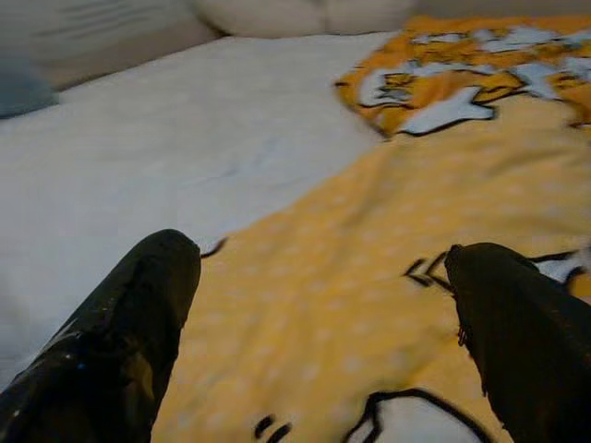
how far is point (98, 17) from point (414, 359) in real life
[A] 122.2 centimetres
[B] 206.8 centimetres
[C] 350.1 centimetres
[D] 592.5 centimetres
[A] 122.2 centimetres
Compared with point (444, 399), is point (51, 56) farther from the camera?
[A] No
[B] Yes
[B] Yes
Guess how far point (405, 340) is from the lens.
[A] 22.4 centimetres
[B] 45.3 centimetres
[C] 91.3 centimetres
[A] 22.4 centimetres
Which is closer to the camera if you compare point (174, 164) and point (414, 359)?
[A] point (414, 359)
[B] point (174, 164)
[A] point (414, 359)
